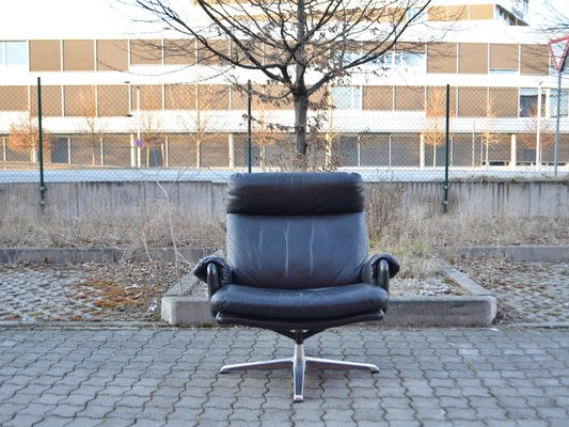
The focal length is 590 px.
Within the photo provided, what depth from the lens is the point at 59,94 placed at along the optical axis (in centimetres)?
4011

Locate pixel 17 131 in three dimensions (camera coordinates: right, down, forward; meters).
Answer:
(-15.94, -4.88, 35.44)

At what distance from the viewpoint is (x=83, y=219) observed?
930 cm

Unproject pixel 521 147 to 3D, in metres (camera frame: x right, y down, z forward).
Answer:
(13.81, -3.83, 33.83)

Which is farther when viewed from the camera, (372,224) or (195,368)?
(372,224)

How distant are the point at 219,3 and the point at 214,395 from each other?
4.70 m

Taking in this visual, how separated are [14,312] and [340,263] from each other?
329 centimetres

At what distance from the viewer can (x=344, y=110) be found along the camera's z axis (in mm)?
16011

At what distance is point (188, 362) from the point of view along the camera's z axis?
4339 millimetres

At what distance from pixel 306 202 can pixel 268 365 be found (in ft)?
4.16

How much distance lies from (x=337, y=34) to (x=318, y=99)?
6.11 feet

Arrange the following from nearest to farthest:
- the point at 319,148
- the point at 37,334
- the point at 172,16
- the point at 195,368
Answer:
the point at 195,368, the point at 37,334, the point at 172,16, the point at 319,148

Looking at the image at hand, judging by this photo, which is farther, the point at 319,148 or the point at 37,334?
the point at 319,148

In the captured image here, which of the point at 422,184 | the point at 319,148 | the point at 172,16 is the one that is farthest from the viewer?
the point at 422,184

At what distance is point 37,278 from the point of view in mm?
7075

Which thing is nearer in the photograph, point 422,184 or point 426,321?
point 426,321

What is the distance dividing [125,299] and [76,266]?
6.54 feet

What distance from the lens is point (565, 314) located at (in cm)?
548

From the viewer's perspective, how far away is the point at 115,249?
776 cm

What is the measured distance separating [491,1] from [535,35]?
112 feet

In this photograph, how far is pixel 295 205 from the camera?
455 centimetres

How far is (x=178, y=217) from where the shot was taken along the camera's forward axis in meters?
9.03

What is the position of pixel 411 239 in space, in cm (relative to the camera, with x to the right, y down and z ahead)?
(167, 34, 768)
